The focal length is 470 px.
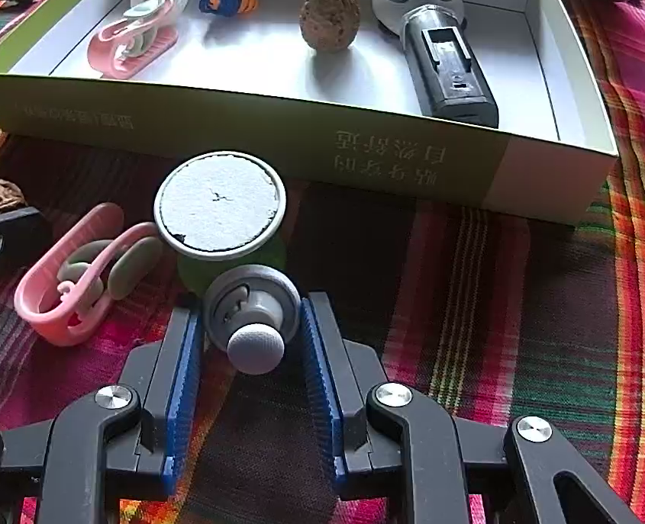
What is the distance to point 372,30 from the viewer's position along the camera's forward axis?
0.204 metres

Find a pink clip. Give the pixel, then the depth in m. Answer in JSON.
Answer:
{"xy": [79, 281], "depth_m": 0.118}

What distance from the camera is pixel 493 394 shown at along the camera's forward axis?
0.402 feet

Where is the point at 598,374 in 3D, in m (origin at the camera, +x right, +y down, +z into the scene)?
(0.085, 0.037, 0.124)

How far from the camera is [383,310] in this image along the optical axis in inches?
5.34

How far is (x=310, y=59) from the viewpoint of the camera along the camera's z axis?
193 millimetres

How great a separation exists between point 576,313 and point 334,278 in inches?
3.11

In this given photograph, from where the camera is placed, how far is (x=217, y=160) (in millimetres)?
123

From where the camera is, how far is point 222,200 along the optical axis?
11.7cm

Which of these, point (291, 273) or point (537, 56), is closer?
point (291, 273)

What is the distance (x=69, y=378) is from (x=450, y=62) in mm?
169

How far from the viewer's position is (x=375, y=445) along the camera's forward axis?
3.08 inches

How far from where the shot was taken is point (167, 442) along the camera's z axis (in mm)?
75

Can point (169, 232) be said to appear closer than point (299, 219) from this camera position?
Yes

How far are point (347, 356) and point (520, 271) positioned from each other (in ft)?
0.243

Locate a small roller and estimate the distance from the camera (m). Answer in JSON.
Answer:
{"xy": [255, 345], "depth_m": 0.103}

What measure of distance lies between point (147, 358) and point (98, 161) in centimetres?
10.5

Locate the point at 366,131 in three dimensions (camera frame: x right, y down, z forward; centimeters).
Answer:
(1.3, -3.7, 13.2)

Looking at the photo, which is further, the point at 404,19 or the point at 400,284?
the point at 404,19
